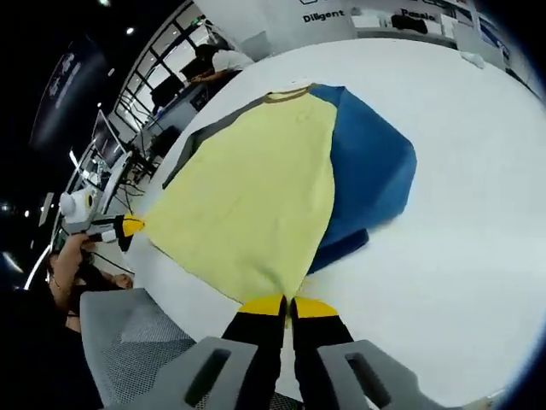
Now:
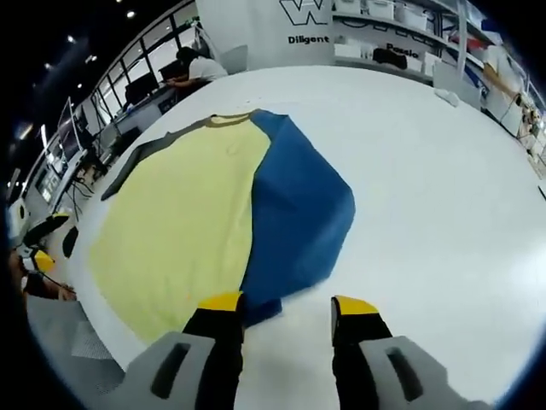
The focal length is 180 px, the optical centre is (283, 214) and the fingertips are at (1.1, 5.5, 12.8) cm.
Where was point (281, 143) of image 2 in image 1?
[346, 108]
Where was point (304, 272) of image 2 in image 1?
[382, 209]
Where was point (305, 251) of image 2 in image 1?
[381, 193]
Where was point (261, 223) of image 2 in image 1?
[343, 172]
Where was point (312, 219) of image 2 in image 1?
[386, 167]
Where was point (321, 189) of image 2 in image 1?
[387, 143]
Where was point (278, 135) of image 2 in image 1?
[341, 102]
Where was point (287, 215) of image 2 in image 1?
[365, 164]
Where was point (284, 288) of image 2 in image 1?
[369, 222]
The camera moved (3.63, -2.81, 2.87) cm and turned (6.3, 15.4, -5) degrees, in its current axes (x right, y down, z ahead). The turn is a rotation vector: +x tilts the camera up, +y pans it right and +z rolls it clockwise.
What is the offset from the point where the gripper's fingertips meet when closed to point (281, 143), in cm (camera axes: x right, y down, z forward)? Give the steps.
In image 1: (346, 108)
Lens distortion: too large to triangulate
Estimated depth ≈ 23.4 cm
Right of the camera ≈ -0.2 cm
Down from the camera ≈ -9.8 cm
Offset = (right, down, depth) - fingertips = (-0.2, -9.8, 23.4) - (1.1, 5.5, 12.8) = (-1.3, -15.3, 10.6) cm
Would closing now pinch that exact spot? no
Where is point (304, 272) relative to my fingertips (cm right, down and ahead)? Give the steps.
In image 1: (382, 209)
Lens distortion: noticeable, but triangulation still works here
With the camera's turn undone = (382, 209) rotated by (-6.3, -15.4, 5) degrees = (325, 234)
Shift in y = 234 - 272 = -38 px
Pixels from centre = 234 - 214 = 20 px
Depth = (focal length · move down - pixels from centre · move ahead) / shift = (180 · (-2.81) - 20 · 2.87) / (-38) = (-505.8 - 57.4) / (-38) = -563.2 / (-38) = 14.8 cm
Right of the camera ≈ 1.9 cm
Down from the camera ≈ 5.0 cm
Offset = (right, down, depth) - fingertips = (1.9, 5.0, 14.8) - (1.1, 5.5, 12.8) = (0.8, -0.5, 2.0) cm
Would closing now pinch that exact spot? no
